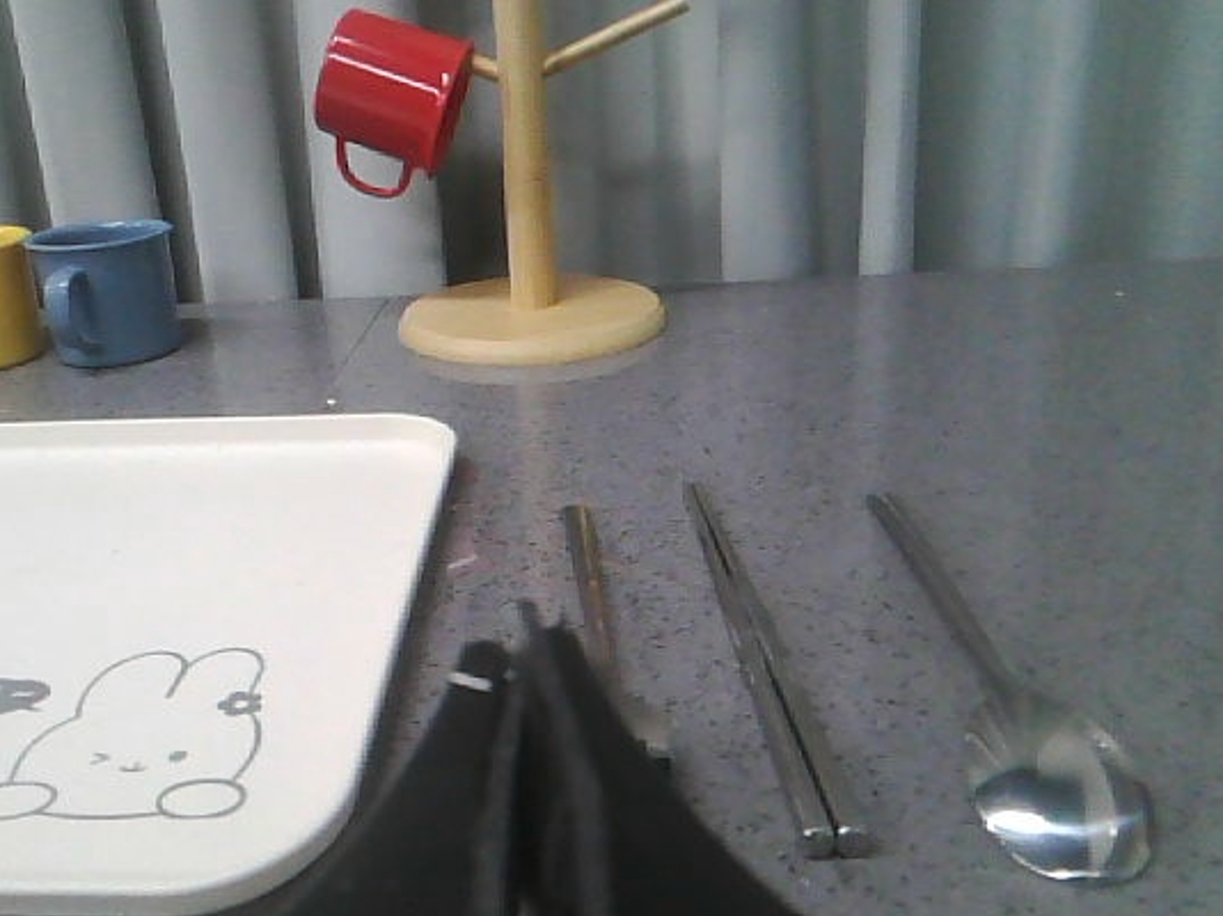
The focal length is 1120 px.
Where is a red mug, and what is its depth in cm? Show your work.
Pixel: (392, 97)
Edge pixels: (316, 86), (454, 128)
Apparent span = sqrt((454 - 316)**2 + (128 - 86)**2) = 144 px
True span ~ 7.3 cm
Depth = focal length * true span / apparent span = 1120 * 7.3 / 144 = 56.8 cm
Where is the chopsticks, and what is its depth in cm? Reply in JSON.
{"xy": [768, 658], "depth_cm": 30.8}
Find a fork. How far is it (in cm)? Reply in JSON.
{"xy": [596, 603], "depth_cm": 34.2}
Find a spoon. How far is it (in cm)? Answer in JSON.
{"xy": [1027, 749], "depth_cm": 26.6}
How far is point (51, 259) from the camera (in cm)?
57.7
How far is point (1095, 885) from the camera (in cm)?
22.9
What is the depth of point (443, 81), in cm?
57.0
